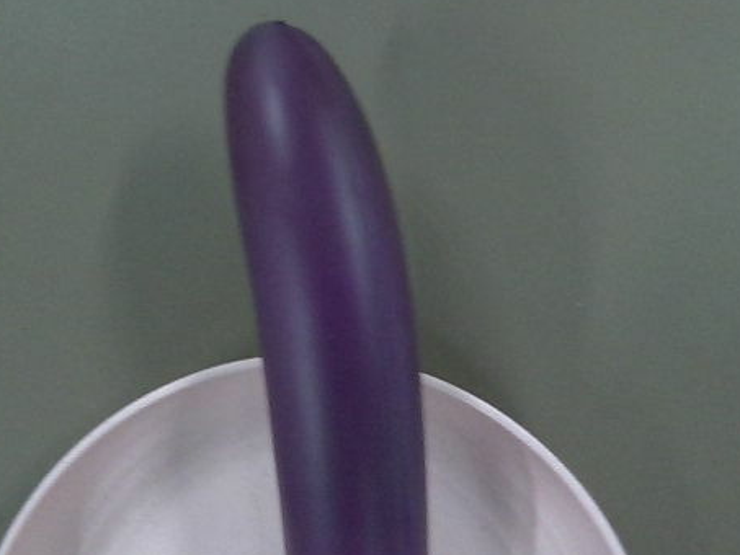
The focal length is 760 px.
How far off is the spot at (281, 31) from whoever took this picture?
Somewhere near 0.224 m.
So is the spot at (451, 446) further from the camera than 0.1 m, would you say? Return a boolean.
True
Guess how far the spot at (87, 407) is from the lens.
I'd estimate 0.254 m.
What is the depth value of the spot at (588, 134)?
Close to 0.263 m.
